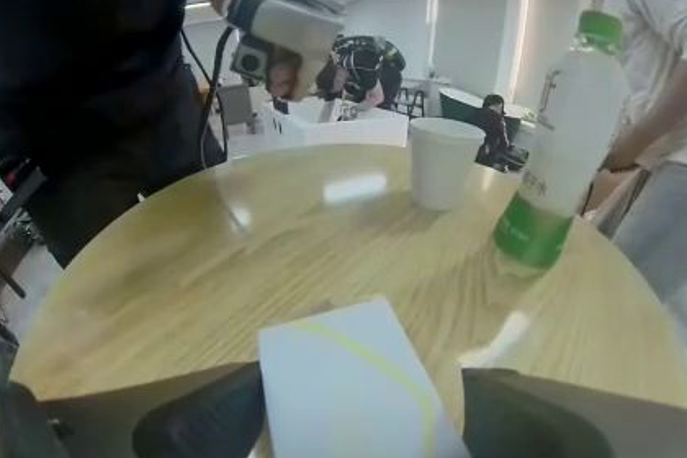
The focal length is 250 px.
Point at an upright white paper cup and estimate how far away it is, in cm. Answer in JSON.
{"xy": [447, 164], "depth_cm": 22.1}
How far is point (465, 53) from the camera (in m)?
2.999
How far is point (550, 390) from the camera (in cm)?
5.2
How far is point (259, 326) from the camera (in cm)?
14.8
